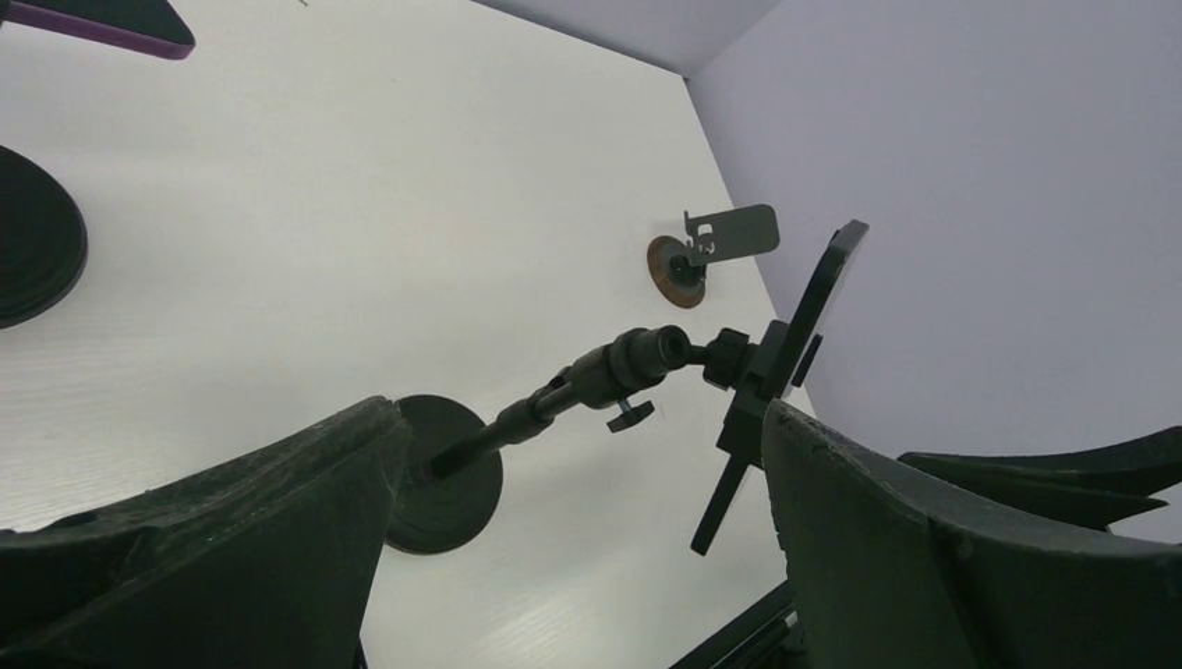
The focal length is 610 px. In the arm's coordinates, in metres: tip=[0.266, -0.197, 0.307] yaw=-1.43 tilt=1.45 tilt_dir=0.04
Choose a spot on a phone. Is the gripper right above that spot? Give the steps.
Phone: at (154, 35)
Spot straight below the gripper: (269, 563)
Gap right in the image ≈ -0.127 m
Gap up in the image ≈ 0.149 m
Image right, in the arm's axes = (cos(yaw), sin(yaw)) = (cos(-1.43), sin(-1.43)) = (0.140, -0.990)
Image up, in the arm's axes = (-sin(yaw), cos(yaw)) = (0.990, 0.140)
Move = gap right × image right + gap up × image up = -0.127 × (0.140, -0.990) + 0.149 × (0.990, 0.140) = (0.130, 0.147) m
Goal = tip + move = (0.266, -0.197) + (0.130, 0.147) = (0.396, -0.050) m
Length of the move = √(0.130² + 0.147²) = 0.196 m
Lined up (within 0.02 m)? 0.196 ≥ 0.02, so no
